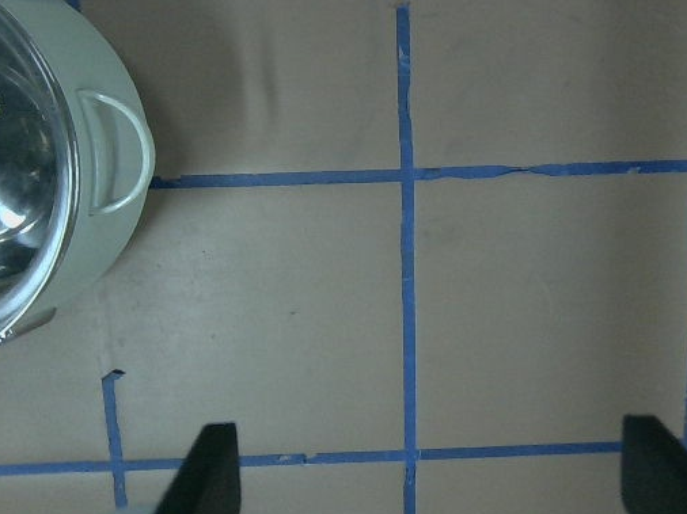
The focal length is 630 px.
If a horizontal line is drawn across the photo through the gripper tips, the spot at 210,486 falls below it.
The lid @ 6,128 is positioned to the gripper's left.
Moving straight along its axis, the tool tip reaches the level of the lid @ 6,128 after 28.5 cm.
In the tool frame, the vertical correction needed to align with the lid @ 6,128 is 8.1 cm up.
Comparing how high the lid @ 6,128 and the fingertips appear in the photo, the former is higher.
